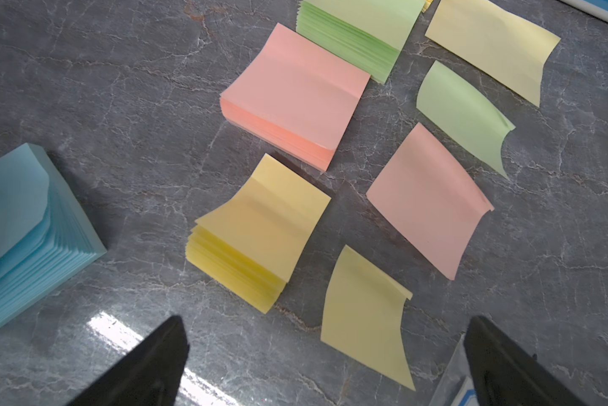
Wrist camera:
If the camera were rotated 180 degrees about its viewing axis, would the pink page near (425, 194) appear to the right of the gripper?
no
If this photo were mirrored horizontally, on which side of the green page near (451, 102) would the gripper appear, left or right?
right
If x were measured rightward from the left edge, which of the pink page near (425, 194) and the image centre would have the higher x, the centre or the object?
the object
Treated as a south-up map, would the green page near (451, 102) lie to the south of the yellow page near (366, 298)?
yes
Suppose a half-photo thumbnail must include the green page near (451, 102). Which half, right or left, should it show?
right
